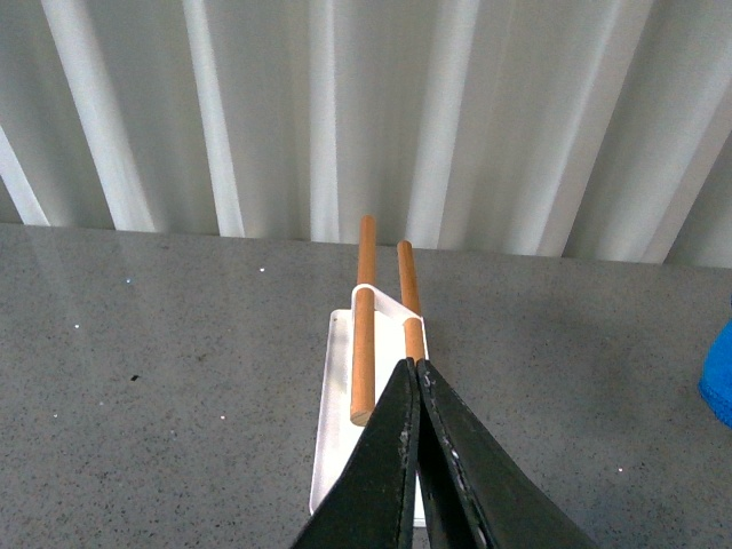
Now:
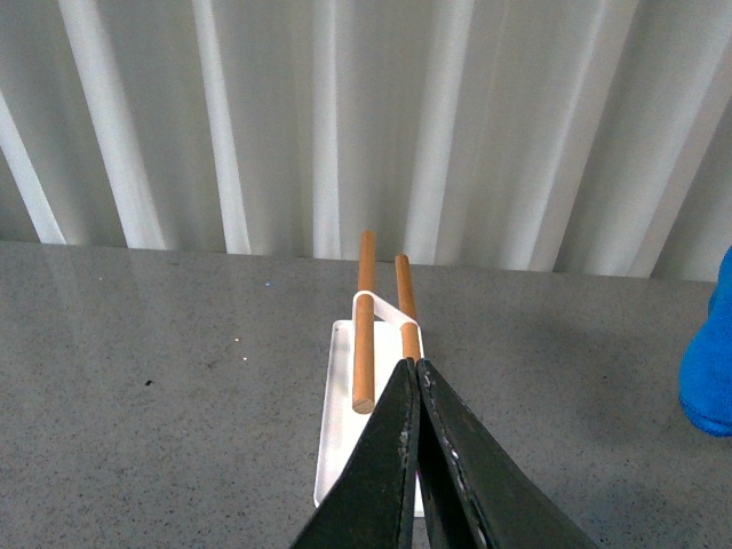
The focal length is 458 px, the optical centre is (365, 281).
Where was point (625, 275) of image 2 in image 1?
[637, 260]
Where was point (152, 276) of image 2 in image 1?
[141, 261]
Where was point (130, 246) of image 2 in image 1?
[118, 228]
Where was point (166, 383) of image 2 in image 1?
[153, 378]
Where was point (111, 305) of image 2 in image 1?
[97, 293]
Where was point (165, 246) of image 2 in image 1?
[154, 228]
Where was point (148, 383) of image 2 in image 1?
[134, 378]
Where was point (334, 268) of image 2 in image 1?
[332, 252]
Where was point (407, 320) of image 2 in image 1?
[410, 315]
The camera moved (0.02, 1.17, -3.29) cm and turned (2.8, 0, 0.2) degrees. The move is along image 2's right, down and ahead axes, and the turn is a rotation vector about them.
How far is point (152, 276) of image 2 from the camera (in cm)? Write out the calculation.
Match in image 1: (141, 261)
Lens distortion: small
With the camera's turn undone = (141, 261) rotated by (-2.8, 0, -0.2) degrees = (141, 284)
Parallax in x = 141 − 152 = -11 px
Pixels from centre = 141 − 365 = -224 px
Depth = (focal length × move right − pixels from centre × move ahead) ÷ parallax = (458 × 0.02 − (-224) × (-3.29)) ÷ (-11) = (9.16 − 736.96) ÷ (-11) = -727.8 ÷ (-11) = 66.2 cm
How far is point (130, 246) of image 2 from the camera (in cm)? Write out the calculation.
Match in image 1: (118, 228)
Lens distortion: small
With the camera's turn undone = (118, 228) rotated by (-2.8, 0, -0.2) degrees = (119, 251)
Parallax in x = 119 − 130 = -11 px
Pixels from centre = 119 − 365 = -246 px
Depth = (focal length × move right − pixels from centre × move ahead) ÷ parallax = (458 × 0.02 − (-246) × (-3.29)) ÷ (-11) = (9.16 − 809.34) ÷ (-11) = -800.18 ÷ (-11) = 72.7 cm
